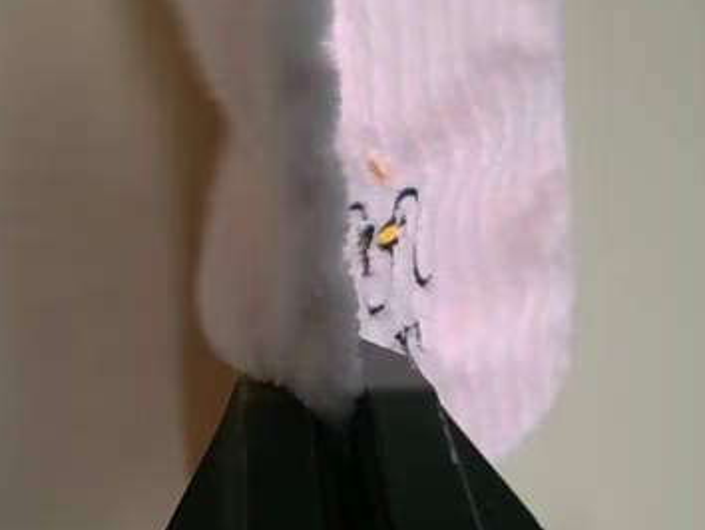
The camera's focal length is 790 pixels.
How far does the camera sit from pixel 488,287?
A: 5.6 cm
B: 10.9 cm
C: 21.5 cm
C
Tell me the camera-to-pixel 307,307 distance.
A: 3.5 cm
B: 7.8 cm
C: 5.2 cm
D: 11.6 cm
B
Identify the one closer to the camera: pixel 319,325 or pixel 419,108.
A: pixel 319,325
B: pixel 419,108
A
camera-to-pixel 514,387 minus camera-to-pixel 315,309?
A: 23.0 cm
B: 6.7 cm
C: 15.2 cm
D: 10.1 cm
C
